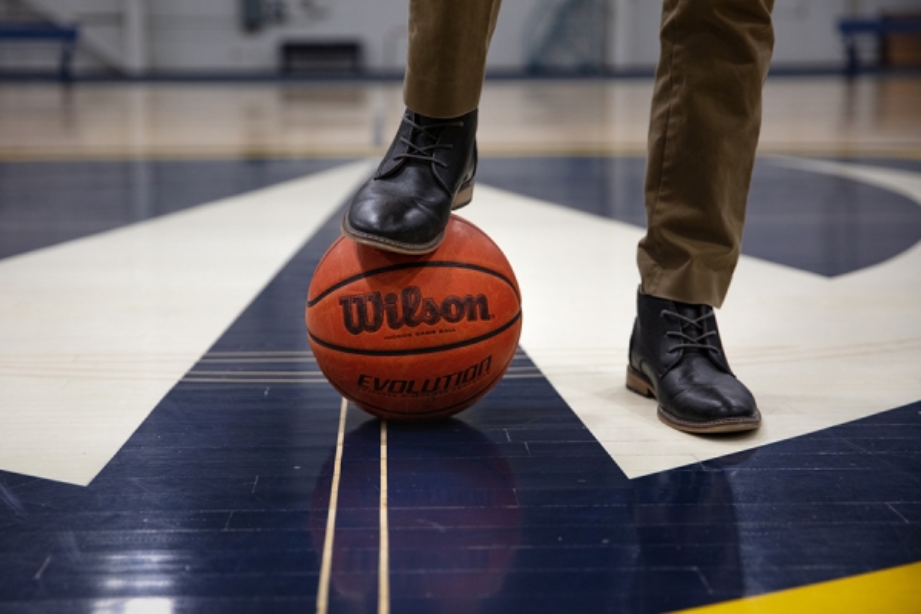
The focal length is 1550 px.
Input: Teleop here, how wide is the orange basketball at 415,323 so I can set the jaws?
Options: 0.41 meters | 0.71 meters | 1.23 meters | 0.23 meters
Output: 0.23 meters
Input: Could you tell me the width of the black leather shoe at 416,186?
Options: 0.25 meters | 0.09 meters | 0.05 meters | 0.15 meters
Output: 0.09 meters
Input: The orange basketball at 415,323 is how far from the camera?
Options: 1.68 meters | 0.83 meters
Output: 1.68 meters
